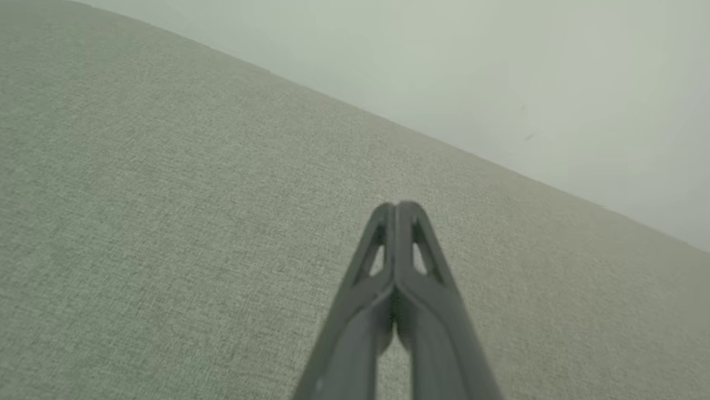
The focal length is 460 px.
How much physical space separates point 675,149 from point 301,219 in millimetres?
634

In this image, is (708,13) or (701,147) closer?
(708,13)

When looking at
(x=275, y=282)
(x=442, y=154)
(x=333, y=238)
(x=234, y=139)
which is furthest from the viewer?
(x=442, y=154)

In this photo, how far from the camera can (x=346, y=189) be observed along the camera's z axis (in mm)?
327

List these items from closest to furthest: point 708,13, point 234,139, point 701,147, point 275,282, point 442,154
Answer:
point 275,282, point 234,139, point 442,154, point 708,13, point 701,147

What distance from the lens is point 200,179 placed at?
11.26 inches

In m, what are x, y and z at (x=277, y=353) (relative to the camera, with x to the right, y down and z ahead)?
(-0.036, 0.072, 0.213)

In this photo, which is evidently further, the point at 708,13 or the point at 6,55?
the point at 708,13

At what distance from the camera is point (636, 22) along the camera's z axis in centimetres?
55.7

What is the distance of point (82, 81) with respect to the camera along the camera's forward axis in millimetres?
335

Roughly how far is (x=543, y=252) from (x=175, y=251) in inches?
10.84

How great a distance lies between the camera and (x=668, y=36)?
56.2 centimetres

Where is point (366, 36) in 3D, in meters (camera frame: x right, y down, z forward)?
(0.017, -0.220, 0.604)

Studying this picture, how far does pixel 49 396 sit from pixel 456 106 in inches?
22.71

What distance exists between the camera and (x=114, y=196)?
0.25 m

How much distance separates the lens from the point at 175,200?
26.6cm

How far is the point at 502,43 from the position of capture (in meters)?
0.59

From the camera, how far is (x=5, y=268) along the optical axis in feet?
0.66

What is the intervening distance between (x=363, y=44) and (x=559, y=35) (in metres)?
0.26

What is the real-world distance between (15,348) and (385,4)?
0.54 meters

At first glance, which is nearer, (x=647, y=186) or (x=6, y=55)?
(x=6, y=55)

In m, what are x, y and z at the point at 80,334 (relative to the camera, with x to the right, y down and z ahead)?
(-0.112, 0.055, 0.189)

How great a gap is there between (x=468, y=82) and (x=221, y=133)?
40.1 centimetres
